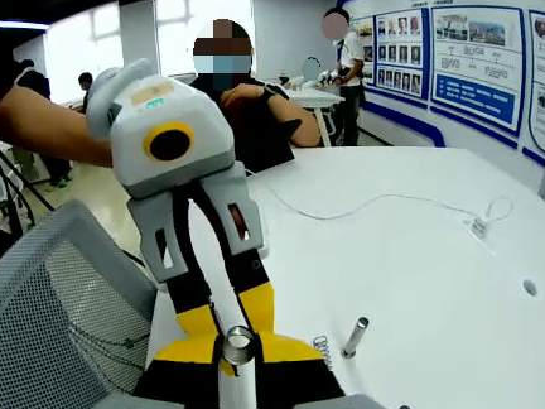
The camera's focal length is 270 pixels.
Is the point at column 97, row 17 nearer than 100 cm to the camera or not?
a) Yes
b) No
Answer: b
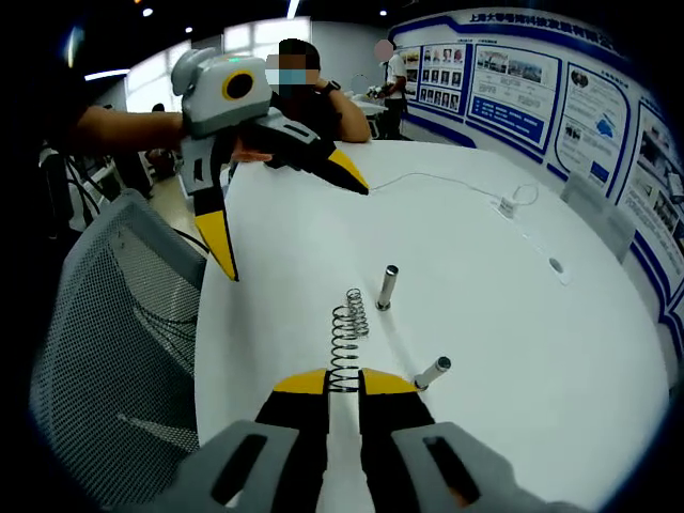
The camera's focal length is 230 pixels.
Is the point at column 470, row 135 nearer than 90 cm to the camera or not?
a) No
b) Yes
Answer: a
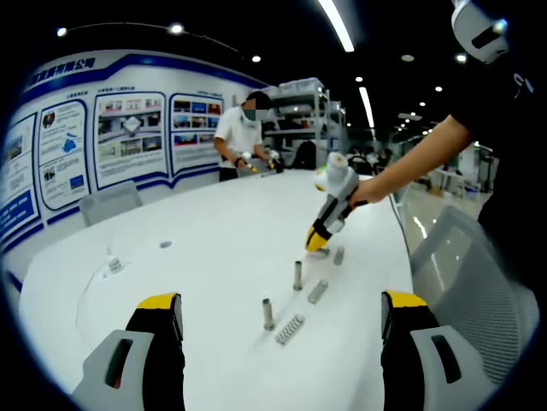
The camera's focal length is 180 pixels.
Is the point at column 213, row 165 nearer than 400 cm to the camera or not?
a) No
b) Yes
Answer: b
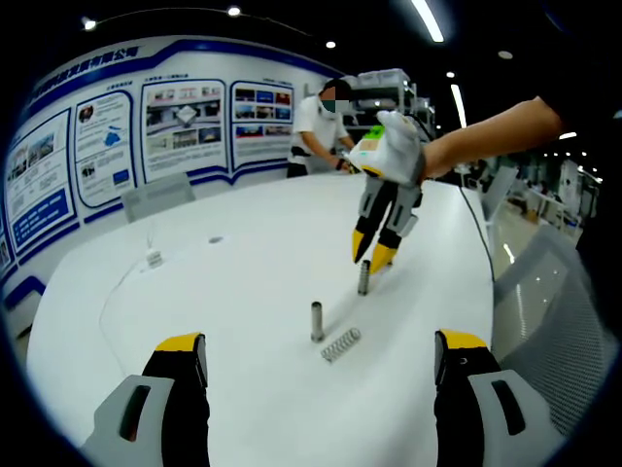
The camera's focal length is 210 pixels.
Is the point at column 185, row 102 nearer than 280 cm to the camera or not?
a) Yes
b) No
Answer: a
